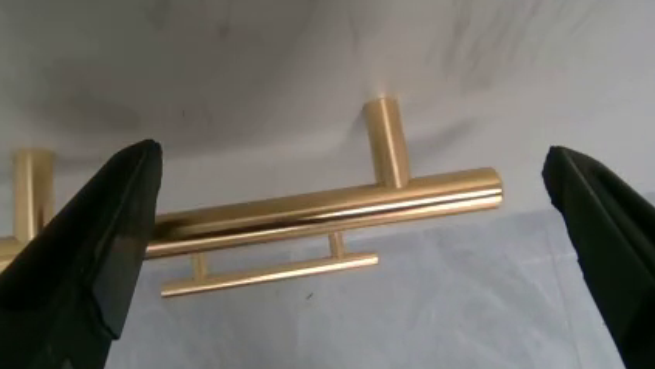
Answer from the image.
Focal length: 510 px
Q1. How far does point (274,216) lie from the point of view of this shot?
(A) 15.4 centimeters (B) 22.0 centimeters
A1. (A) 15.4 centimeters

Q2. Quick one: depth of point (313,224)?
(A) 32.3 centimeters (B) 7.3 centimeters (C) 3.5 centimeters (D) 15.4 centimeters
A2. (D) 15.4 centimeters

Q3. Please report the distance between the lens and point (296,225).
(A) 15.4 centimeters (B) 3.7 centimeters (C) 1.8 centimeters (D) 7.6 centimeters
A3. (A) 15.4 centimeters

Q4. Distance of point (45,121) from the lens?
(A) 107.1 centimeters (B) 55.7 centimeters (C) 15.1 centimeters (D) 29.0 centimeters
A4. (C) 15.1 centimeters

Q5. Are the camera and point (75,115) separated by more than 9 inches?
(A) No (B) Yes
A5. (A) No

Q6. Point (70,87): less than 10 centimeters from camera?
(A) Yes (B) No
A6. (B) No

